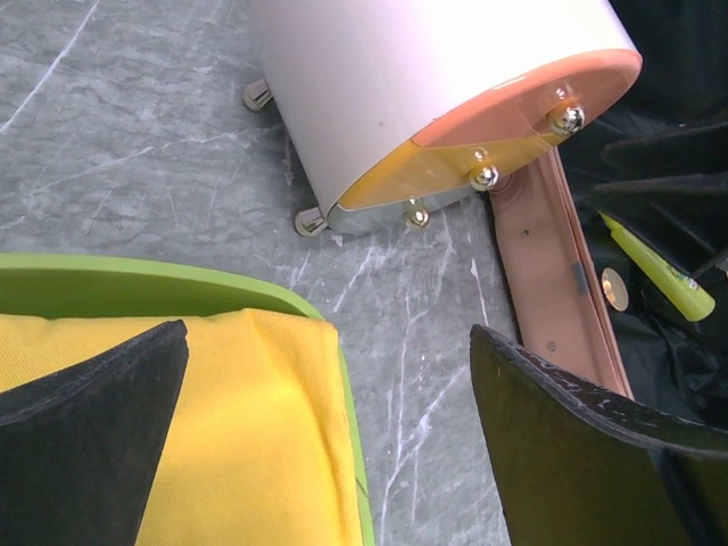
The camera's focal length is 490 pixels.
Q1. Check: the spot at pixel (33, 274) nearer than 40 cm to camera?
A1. yep

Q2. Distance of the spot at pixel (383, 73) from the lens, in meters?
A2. It's about 0.293 m away.

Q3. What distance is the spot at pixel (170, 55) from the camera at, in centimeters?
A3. Close to 41.2 cm.

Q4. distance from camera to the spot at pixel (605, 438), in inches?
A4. Around 2.9 in.

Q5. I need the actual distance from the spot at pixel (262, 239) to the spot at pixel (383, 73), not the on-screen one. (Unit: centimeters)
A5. The distance is about 17.4 cm.

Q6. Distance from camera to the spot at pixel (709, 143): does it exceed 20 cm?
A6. yep

